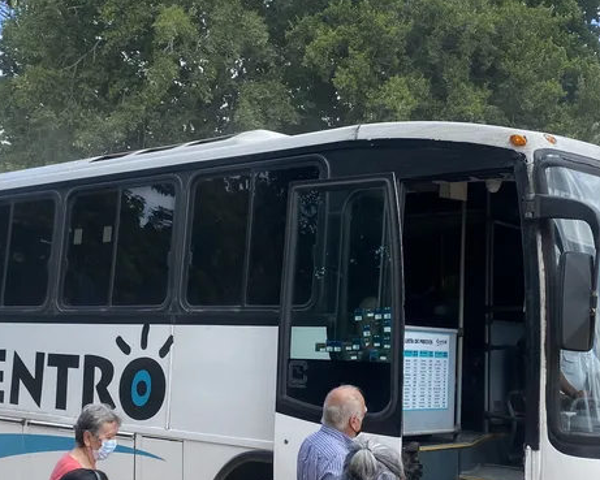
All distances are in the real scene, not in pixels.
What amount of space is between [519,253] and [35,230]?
12.7 feet

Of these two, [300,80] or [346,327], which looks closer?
[346,327]

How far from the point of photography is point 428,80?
17.9 meters

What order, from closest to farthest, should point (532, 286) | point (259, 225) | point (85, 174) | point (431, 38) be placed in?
point (532, 286) → point (259, 225) → point (85, 174) → point (431, 38)

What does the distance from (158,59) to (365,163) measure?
11.8 metres

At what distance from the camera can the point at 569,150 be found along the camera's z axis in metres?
5.31

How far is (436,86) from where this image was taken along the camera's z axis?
18207 millimetres

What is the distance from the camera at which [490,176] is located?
17.0 feet

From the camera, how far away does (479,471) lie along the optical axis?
5.80 meters

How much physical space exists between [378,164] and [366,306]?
870 mm

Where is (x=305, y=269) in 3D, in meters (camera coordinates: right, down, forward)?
(0.03, 0.19, 5.66)

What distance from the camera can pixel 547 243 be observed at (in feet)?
16.4

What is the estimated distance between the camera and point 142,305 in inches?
259

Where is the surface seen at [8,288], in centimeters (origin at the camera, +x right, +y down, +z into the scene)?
(-244, 40, 758)

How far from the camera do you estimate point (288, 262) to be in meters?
5.72

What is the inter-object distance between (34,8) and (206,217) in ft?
43.2

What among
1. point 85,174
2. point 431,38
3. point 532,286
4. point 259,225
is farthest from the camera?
point 431,38

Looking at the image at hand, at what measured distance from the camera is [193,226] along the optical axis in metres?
6.48

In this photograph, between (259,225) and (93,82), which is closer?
(259,225)

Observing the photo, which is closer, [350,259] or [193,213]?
[350,259]

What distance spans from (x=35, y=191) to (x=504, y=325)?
392 centimetres

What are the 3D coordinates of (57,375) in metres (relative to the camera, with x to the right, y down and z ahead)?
(-1.88, 1.05, 7.01)

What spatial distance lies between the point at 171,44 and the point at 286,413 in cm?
1216
